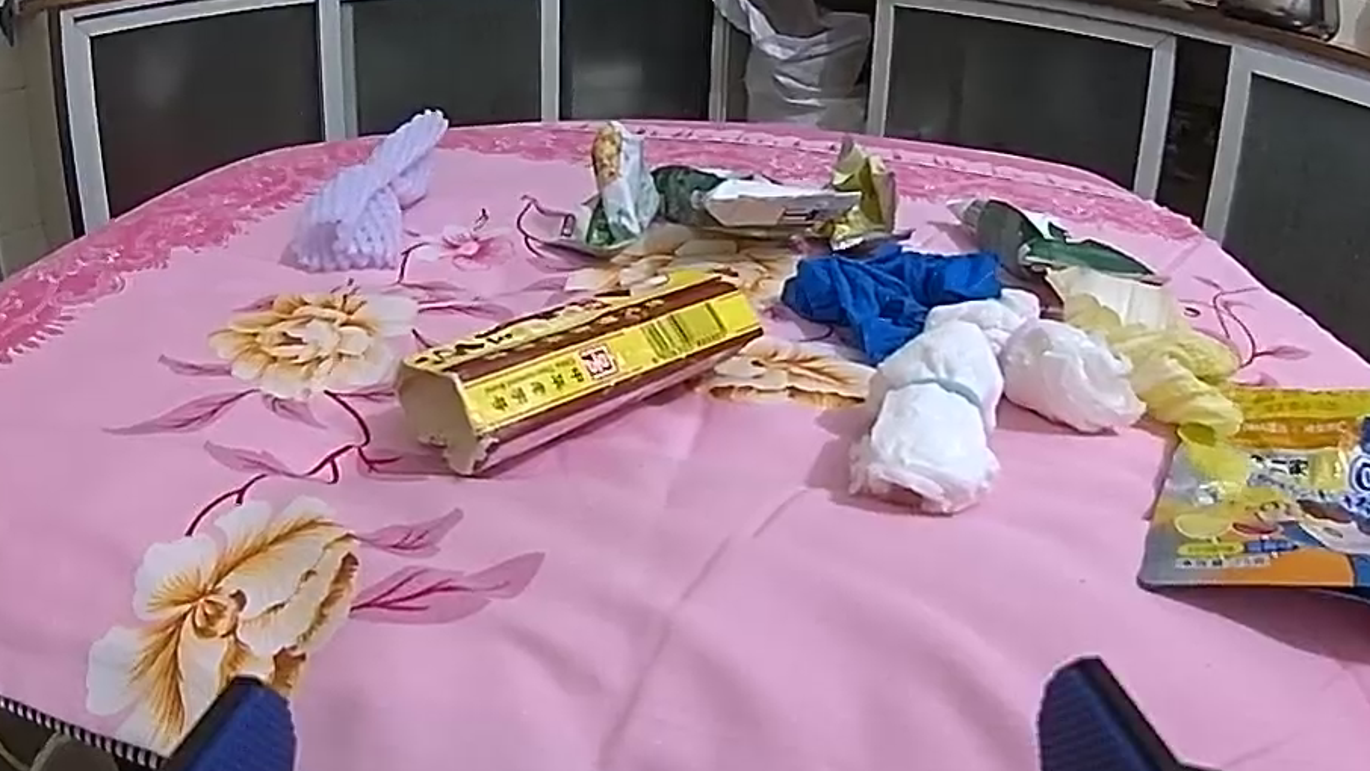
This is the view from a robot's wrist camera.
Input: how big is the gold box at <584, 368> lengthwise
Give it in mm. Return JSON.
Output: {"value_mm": 130}
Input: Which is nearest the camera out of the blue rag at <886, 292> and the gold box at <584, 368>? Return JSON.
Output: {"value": "gold box"}
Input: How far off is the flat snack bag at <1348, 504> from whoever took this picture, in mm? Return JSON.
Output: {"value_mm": 284}
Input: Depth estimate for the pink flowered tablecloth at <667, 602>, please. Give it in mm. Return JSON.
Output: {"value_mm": 230}
